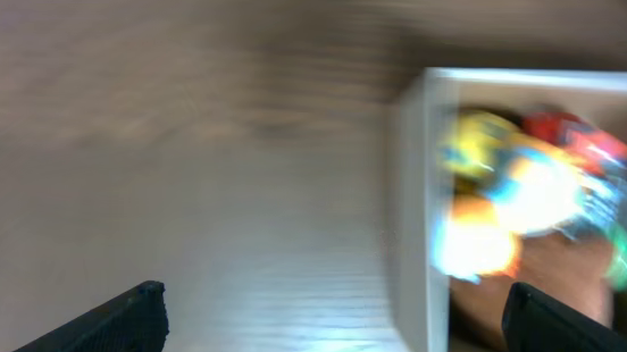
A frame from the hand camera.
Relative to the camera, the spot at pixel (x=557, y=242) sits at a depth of 24 cm.
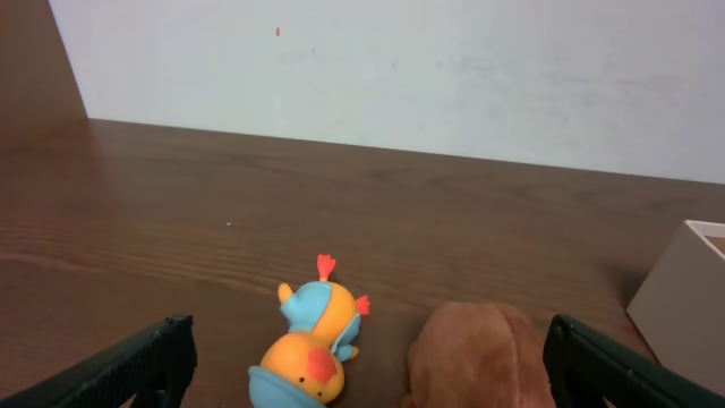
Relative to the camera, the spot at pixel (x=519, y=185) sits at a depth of 53 cm.
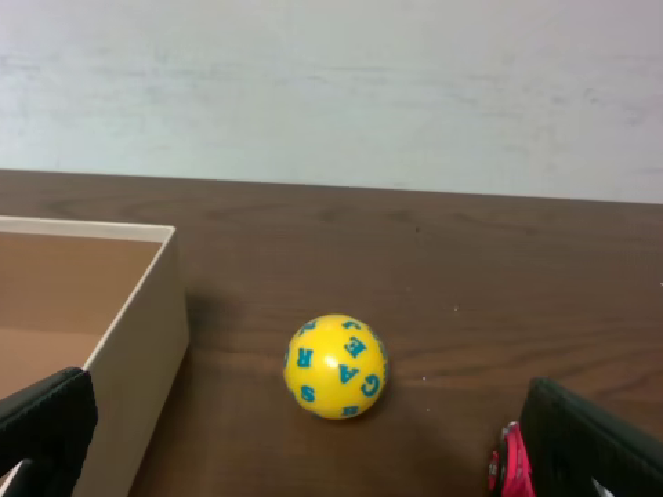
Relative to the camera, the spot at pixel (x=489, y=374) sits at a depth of 34 cm.
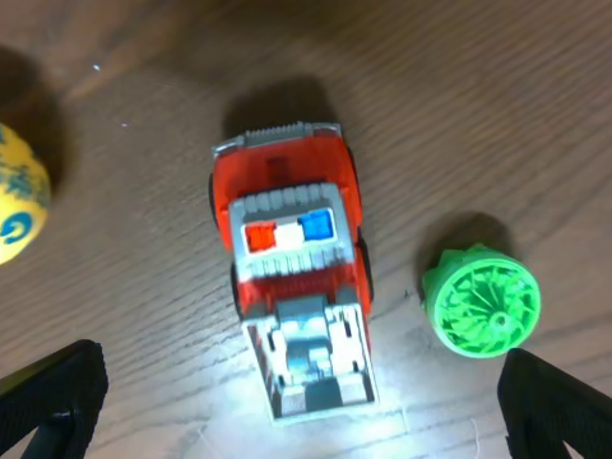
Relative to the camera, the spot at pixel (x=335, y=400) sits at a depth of 14 cm.
